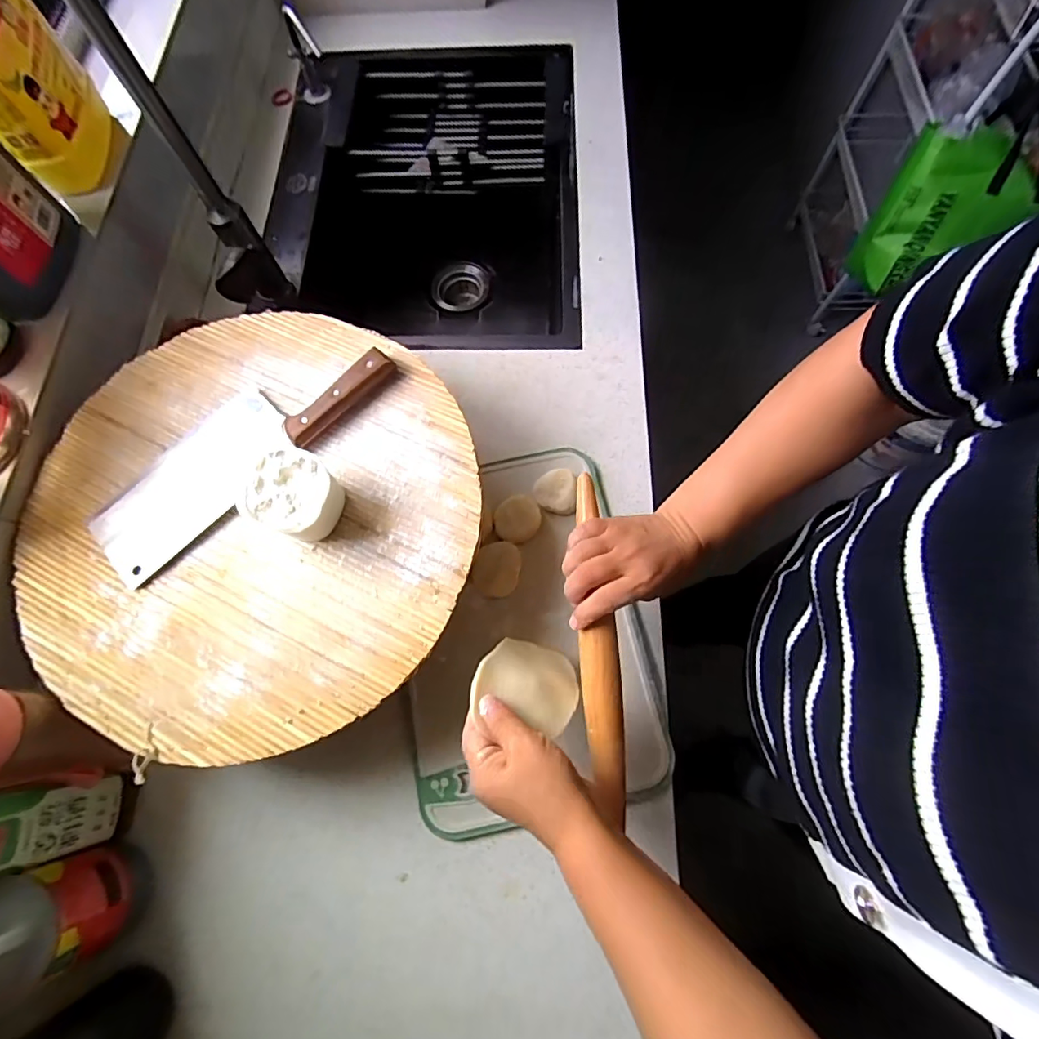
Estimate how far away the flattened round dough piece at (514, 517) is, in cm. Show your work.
Edges: (517, 494), (517, 546)
Real size ≈ 5.7 cm
Apparent size = 546 − 494 = 52 px
Focal length ≈ 510 px
Depth = focal length × real size / apparent size = 510 × 5.7 / 52 = 55.9 cm
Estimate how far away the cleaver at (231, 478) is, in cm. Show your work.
Edges: (123, 583), (394, 362)
Real size ≈ 32.9 cm
Apparent size = √((394 − 123)² + (583 − 362)²) = 350 px
Depth = focal length × real size / apparent size = 510 × 32.9 / 350 = 47.9 cm
